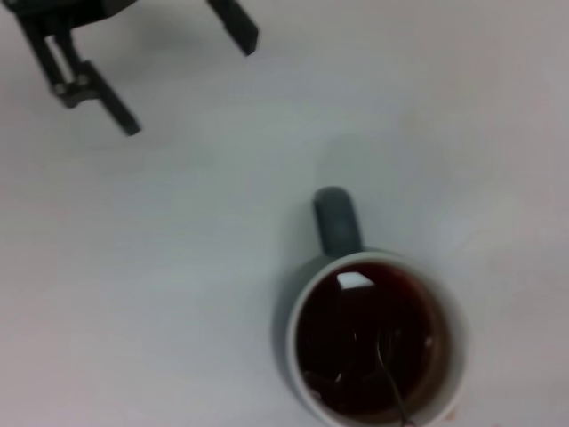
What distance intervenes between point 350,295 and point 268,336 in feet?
0.18

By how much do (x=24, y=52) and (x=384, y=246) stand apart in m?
0.25

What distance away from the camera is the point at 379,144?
0.33 meters

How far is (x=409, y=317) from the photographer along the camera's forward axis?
0.995 ft

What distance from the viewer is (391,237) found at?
1.064 ft

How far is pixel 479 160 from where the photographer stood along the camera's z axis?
33.3 centimetres

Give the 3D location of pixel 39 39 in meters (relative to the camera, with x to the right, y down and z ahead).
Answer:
(-0.113, -0.079, 0.245)

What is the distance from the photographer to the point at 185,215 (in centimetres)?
32.2

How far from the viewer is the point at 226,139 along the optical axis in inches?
12.96

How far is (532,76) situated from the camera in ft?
1.12

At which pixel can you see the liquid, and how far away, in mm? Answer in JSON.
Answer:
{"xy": [390, 366], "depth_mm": 300}

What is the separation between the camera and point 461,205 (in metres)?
0.33

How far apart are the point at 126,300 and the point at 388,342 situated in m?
0.15

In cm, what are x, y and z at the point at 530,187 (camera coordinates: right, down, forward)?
(14.6, -1.7, 33.2)

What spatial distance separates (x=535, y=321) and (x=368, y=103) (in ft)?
0.54
